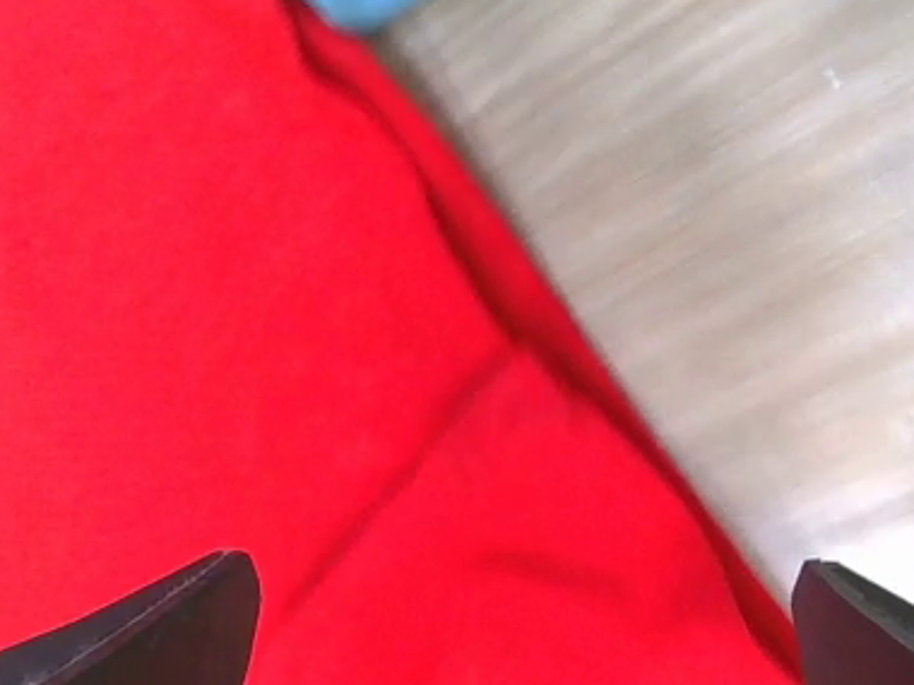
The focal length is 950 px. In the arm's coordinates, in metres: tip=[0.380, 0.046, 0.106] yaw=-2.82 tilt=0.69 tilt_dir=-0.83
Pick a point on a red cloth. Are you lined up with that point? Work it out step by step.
Red cloth: at (138, 287)
Going straight down, the gripper lands at: (638, 454)
Offset right in the image ≈ -0.139 m
Offset up in the image ≈ 0.037 m
Image right, in the arm's axes = (cos(yaw), sin(yaw)) = (cos(-2.82), sin(-2.82)) = (-0.949, -0.316)
Image up, in the arm's axes = (-sin(yaw), cos(yaw)) = (0.316, -0.949)
Move = offset right × image right + offset up × image up = -0.139 × (-0.949, -0.316) + 0.037 × (0.316, -0.949) = (0.144, 0.009) m
Goal = tip + move = (0.380, 0.046) + (0.144, 0.009) = (0.524, 0.055) m
Distance to move = √(0.144² + 0.009²) = 0.144 m
Lined up (within 0.02 m)? 0.144 ≥ 0.02, so no
